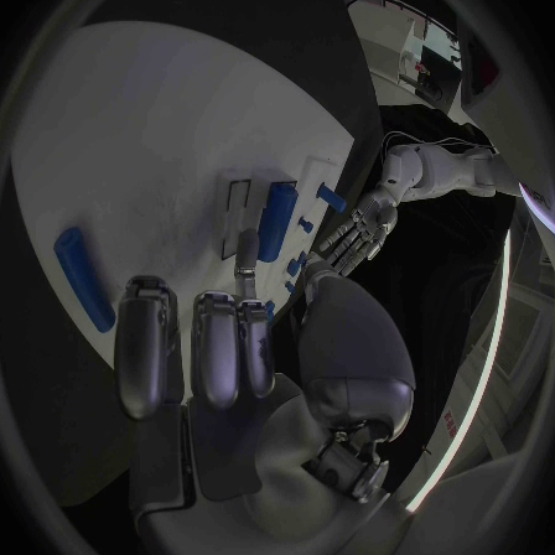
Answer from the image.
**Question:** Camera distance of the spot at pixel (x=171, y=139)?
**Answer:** About 6.3 cm from the camera.

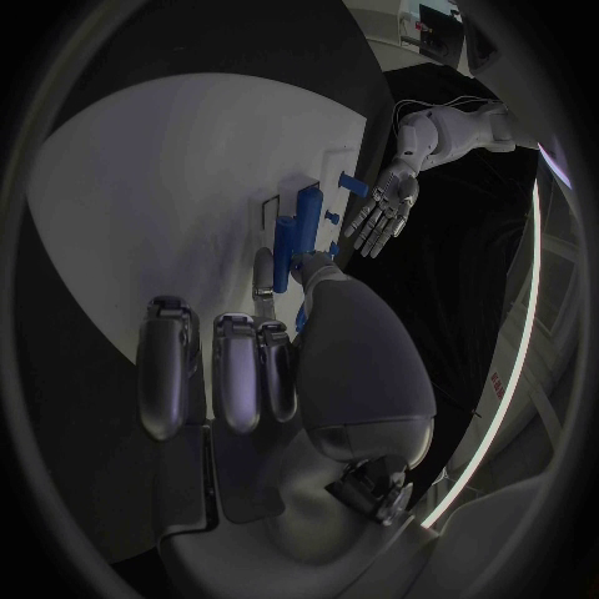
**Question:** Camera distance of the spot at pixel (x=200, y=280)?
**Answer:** About 10.4 cm from the camera.

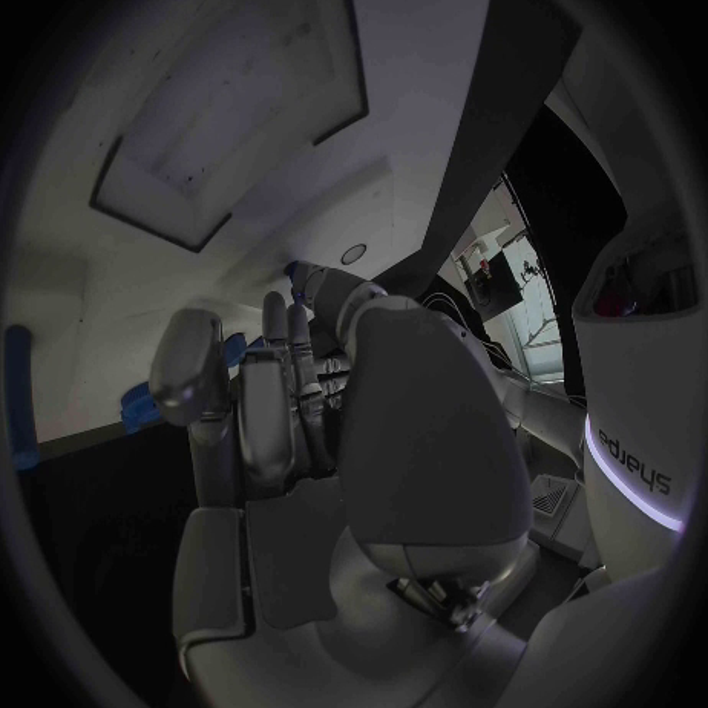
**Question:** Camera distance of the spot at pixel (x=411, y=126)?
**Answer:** About 6.9 cm from the camera.

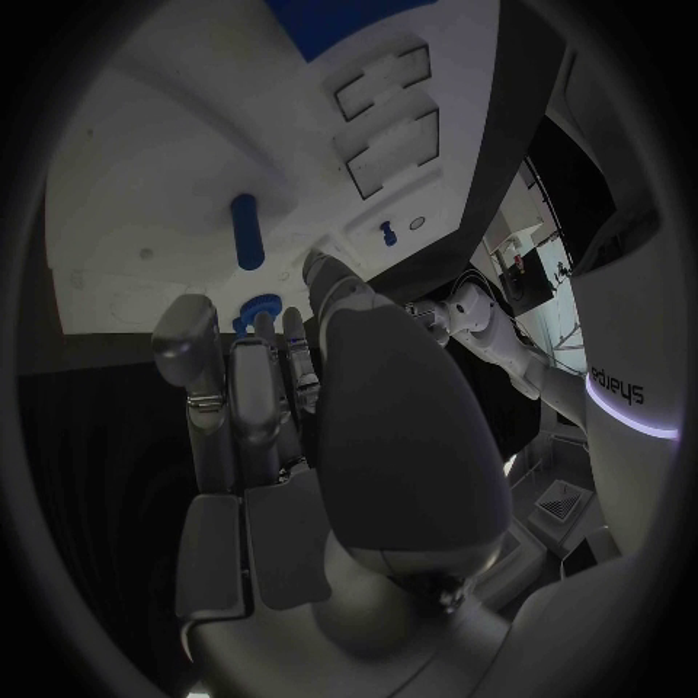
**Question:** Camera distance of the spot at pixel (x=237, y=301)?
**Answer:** About 21.3 cm from the camera.

